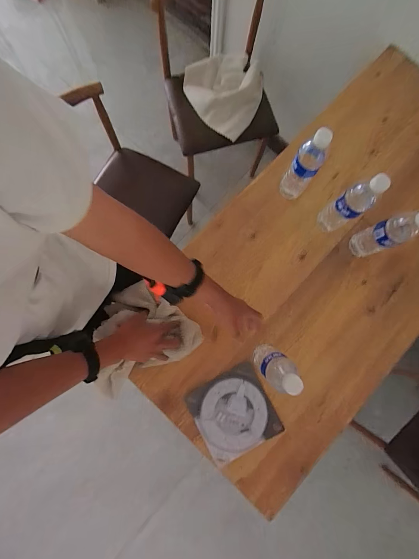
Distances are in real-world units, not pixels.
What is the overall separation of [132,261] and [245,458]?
0.523 m

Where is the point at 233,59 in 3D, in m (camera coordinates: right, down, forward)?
(0.096, -0.875, 1.088)

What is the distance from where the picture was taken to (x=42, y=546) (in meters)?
1.203

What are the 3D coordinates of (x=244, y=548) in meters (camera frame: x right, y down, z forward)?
(0.167, 1.276, 1.298)

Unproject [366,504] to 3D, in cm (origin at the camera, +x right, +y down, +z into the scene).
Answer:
(71.0, 101.5, 123.7)

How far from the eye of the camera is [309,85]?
1.152 metres

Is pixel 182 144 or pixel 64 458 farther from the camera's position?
pixel 64 458

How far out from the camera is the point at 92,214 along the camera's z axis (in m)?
0.315

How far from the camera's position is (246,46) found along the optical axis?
41.26 inches

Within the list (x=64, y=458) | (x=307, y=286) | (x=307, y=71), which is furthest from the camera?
(x=64, y=458)

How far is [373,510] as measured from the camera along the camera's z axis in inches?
47.87

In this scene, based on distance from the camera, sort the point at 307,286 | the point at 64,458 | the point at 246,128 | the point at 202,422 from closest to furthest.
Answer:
the point at 202,422 < the point at 307,286 < the point at 246,128 < the point at 64,458

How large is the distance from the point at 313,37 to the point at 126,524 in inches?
82.86

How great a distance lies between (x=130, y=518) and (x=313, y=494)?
2.849 feet

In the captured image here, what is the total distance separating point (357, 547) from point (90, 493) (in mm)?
1203

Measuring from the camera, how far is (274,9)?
94.7 centimetres

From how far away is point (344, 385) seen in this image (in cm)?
64.6

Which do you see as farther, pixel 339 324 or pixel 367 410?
pixel 367 410

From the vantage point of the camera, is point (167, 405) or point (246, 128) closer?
point (167, 405)

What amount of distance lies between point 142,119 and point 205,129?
763 millimetres

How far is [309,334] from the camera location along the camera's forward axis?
0.676 meters

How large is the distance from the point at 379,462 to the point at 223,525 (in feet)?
2.535

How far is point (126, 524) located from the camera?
1.190 m
